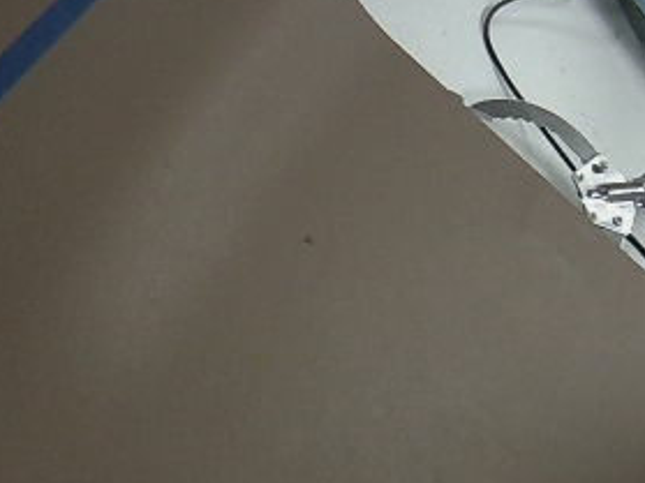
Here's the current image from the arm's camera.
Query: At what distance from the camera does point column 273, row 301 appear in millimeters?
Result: Seen from the camera, point column 273, row 301 lies at a depth of 396 millimeters.
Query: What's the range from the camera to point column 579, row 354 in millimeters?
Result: The camera sees point column 579, row 354 at a depth of 469 millimeters.
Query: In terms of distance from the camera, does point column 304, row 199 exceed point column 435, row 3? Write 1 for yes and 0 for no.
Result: 0
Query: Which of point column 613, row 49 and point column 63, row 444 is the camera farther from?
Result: Of point column 613, row 49 and point column 63, row 444, the one sitting further away is point column 613, row 49.
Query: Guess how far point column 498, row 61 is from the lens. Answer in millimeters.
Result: Looking through the camera, point column 498, row 61 is about 684 millimeters away.
